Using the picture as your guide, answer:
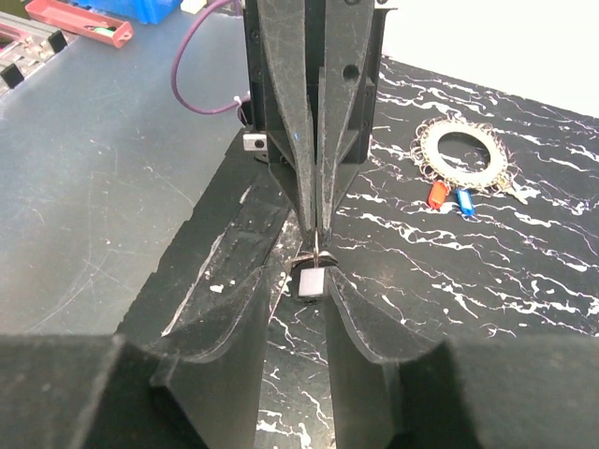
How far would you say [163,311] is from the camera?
41.9 cm

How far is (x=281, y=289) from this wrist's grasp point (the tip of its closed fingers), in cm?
30.4

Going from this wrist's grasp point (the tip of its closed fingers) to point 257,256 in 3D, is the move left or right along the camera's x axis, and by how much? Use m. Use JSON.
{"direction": "left", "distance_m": 0.052}

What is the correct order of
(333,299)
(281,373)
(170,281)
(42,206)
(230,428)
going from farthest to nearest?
1. (42,206)
2. (170,281)
3. (281,373)
4. (333,299)
5. (230,428)

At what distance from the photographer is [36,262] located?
0.440 meters

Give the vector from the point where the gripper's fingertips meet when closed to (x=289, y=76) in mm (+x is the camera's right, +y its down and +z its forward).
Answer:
(-3, -90, 20)

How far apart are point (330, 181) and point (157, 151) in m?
0.453

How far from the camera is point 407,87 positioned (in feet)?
2.194

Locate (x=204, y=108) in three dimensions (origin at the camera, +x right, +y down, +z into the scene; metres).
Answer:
(-0.157, -0.196, 0.600)

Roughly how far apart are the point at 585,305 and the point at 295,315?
1.221 ft

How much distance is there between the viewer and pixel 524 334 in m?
0.438

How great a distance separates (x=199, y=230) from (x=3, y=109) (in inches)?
15.60

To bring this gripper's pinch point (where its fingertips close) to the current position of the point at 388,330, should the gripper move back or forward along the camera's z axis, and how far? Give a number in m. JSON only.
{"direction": "back", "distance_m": 0.065}

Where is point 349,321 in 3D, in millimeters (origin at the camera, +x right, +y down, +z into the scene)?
(12, 23, 90)

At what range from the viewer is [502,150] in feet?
1.936

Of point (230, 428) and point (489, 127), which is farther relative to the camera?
point (489, 127)

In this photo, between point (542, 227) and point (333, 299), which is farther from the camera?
point (542, 227)

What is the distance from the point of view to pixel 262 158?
54.9 cm

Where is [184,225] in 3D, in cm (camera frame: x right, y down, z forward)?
(-15.1, -0.3, 48.1)

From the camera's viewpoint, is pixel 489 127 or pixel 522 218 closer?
pixel 522 218

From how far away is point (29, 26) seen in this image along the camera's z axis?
65.0 centimetres

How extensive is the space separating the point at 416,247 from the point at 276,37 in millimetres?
382

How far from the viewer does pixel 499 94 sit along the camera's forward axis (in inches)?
26.80

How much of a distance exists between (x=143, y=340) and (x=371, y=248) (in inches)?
11.60

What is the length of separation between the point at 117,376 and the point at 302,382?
389 mm

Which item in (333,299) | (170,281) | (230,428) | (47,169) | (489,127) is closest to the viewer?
(230,428)

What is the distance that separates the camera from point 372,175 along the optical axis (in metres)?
0.551
